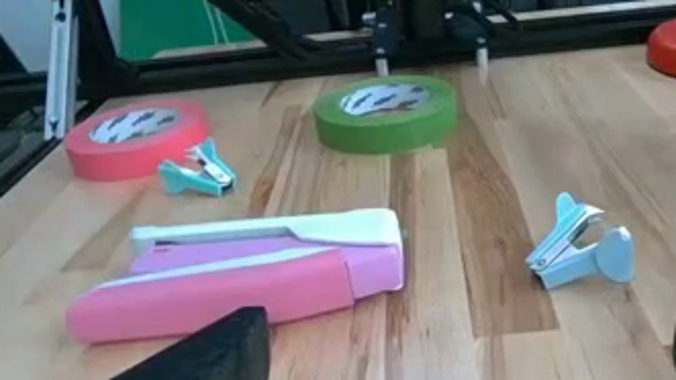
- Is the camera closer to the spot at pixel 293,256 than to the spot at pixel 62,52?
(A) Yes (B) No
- (A)
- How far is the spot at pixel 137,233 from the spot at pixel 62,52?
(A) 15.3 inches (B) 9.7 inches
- (A)
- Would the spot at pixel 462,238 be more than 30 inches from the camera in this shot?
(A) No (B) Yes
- (A)
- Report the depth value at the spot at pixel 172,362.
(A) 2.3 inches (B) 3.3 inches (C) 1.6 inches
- (B)
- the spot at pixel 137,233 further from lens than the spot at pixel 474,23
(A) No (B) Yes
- (A)
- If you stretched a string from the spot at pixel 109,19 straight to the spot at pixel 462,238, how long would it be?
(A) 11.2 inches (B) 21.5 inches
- (B)
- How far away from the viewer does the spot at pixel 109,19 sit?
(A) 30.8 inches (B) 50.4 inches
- (A)
